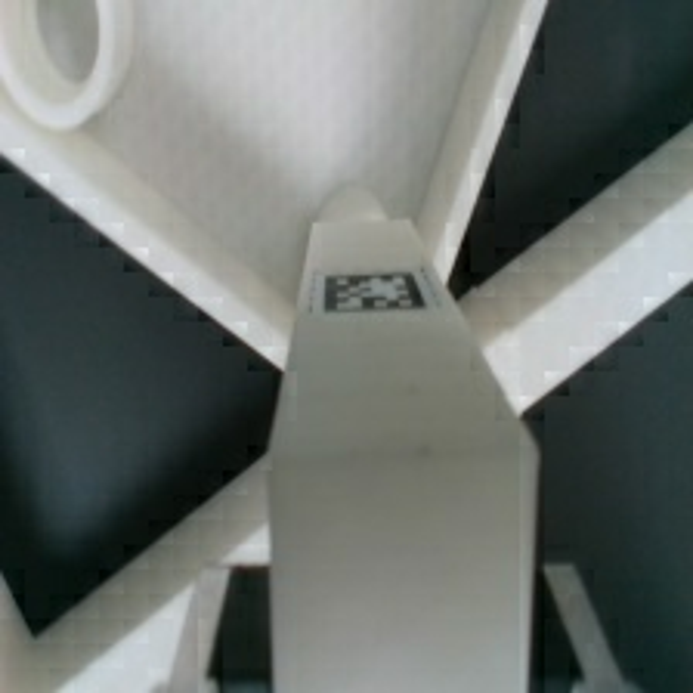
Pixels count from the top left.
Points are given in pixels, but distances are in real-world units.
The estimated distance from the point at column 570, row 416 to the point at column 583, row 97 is 3.2 inches.
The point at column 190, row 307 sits 7.4 inches from the camera.
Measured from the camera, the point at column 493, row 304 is 7.6 inches away.
